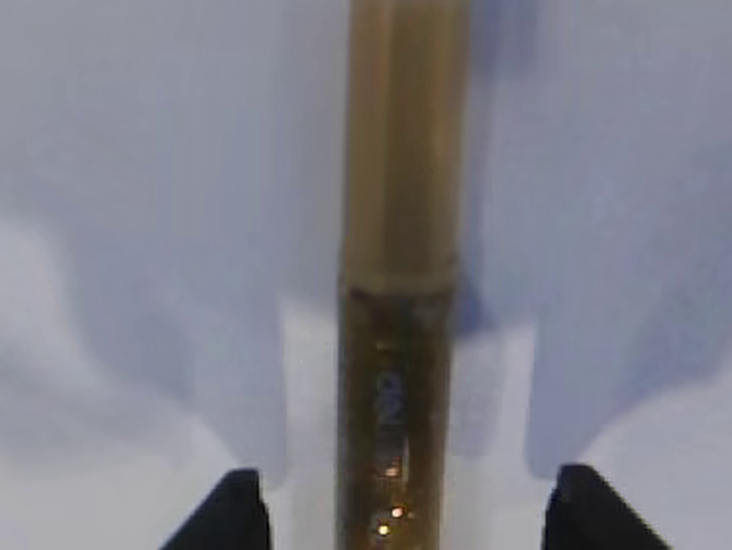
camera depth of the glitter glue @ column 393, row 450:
4.8 in.
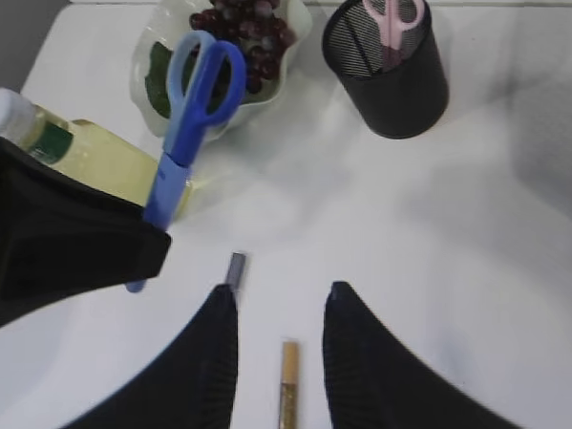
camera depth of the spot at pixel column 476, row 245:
14.5 in.
